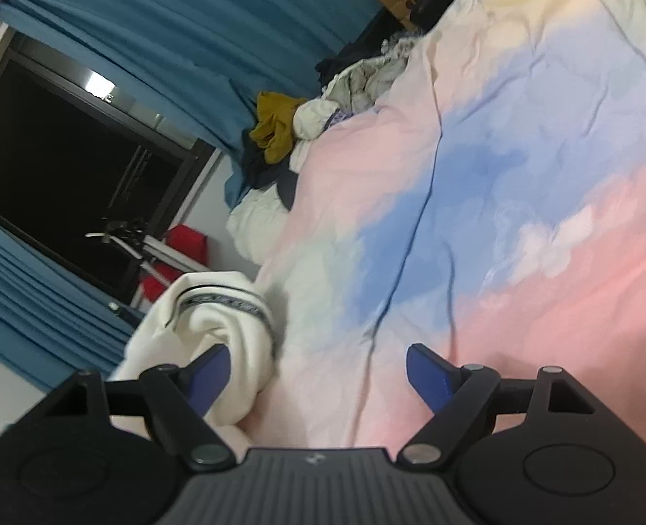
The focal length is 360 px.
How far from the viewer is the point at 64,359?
1.689 m

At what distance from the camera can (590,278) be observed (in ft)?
0.592

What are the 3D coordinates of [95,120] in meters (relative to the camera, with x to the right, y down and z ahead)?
(-1.187, -0.749, 1.531)

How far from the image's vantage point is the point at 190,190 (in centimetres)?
163.7

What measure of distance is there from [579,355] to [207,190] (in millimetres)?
1667

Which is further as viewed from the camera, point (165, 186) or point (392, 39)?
point (165, 186)

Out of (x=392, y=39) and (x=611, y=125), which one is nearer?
(x=611, y=125)

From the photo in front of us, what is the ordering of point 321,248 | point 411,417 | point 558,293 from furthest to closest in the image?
point 321,248 > point 411,417 > point 558,293

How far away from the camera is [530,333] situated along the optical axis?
200 millimetres

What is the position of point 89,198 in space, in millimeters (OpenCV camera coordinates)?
(-1257, -353, 1655)

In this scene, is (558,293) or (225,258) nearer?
(558,293)

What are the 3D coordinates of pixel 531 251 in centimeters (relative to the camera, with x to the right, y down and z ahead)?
(15.0, -0.9, 23.3)

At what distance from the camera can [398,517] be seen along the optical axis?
0.045 m

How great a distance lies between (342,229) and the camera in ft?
1.525

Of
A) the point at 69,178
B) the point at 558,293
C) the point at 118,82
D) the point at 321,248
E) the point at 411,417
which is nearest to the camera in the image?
the point at 558,293

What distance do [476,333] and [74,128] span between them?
2064 mm

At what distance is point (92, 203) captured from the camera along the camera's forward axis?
1.668 metres

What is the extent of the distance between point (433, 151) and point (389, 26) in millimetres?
1398

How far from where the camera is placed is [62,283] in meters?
1.543

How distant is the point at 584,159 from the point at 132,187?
6.335 ft

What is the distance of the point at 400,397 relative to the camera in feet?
0.844

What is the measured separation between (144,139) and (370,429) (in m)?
1.812

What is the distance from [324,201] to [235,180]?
1.034m
